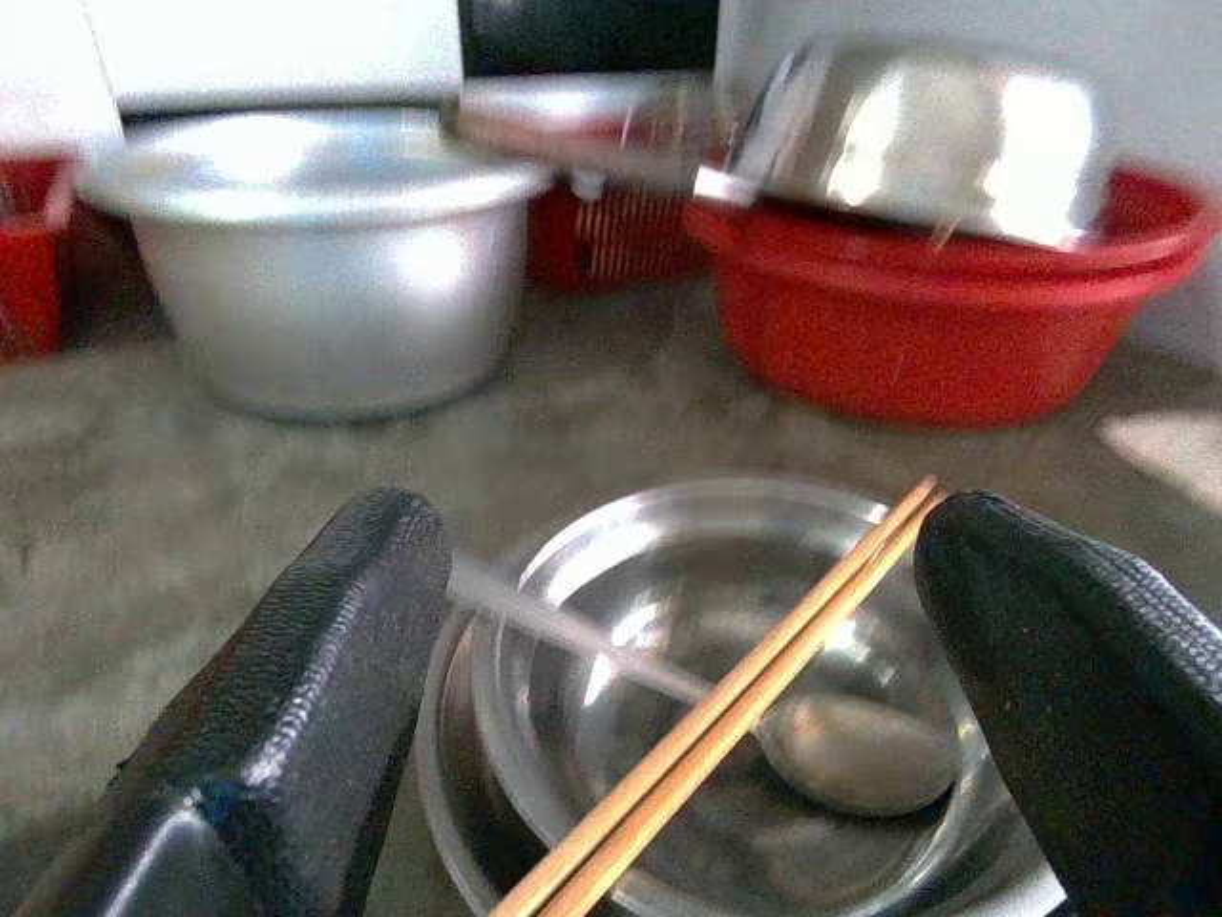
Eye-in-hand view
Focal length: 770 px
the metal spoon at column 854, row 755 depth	0.21 m
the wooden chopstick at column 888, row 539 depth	0.24 m
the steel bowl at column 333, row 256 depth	0.34 m
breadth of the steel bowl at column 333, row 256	0.18 m
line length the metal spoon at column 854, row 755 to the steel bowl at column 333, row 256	0.29 m
